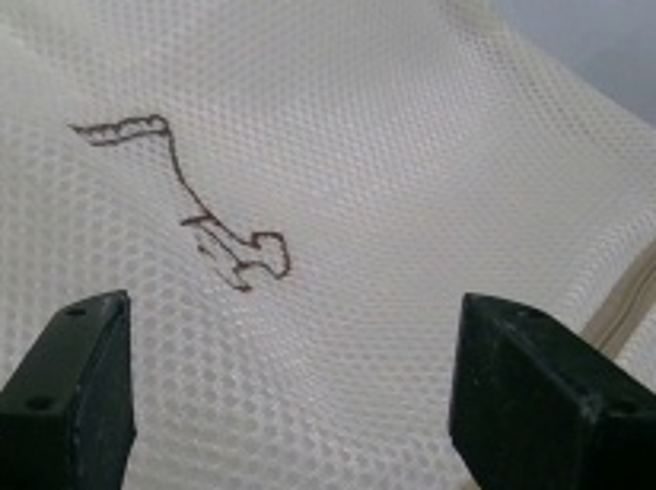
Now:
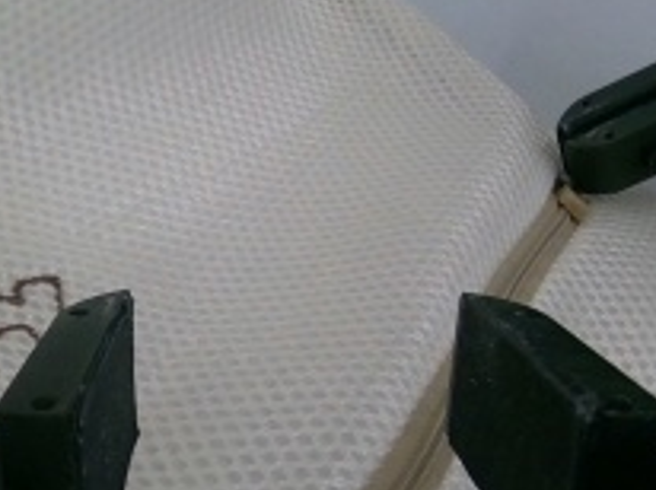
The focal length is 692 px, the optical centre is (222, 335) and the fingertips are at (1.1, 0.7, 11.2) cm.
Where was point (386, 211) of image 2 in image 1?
[526, 220]
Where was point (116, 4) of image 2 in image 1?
[318, 37]
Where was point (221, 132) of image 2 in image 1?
[395, 144]
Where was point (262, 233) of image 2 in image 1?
[428, 226]
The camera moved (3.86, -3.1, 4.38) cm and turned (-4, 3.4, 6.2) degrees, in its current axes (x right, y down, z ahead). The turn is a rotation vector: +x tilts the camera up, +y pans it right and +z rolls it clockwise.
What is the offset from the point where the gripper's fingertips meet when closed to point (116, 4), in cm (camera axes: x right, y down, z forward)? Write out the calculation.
Same point in image 1: (318, 37)
Lens distortion: small
Without the rotation = (318, 37) rotated by (4, -3.4, -6.2) degrees = (243, -27)
Parallax in x = 243 - 116 = 127 px
Pixels from centre = 243 - 222 = 21 px
Depth = (focal length × move right - pixels from centre × move ahead) / parallax = (692 × 3.86 - 21 × 4.38) / 127 = (2671.12 - 91.98) / 127 = 2579.14 / 127 = 20.3 cm
Right of the camera = (x - centre x) × depth / focal length = (116 - 222) × 20.3 / 692 = -3.1 cm
Down from the camera = (y - centre y) × depth / focal length = (4 - 335) × 20.3 / 692 = -9.7 cm
From the fingertips = (right, down, depth) - fingertips = (-3.1, -9.7, 20.3) - (1.1, 0.7, 11.2) = (-4.2, -10.4, 9.1) cm
Between the fingers? no
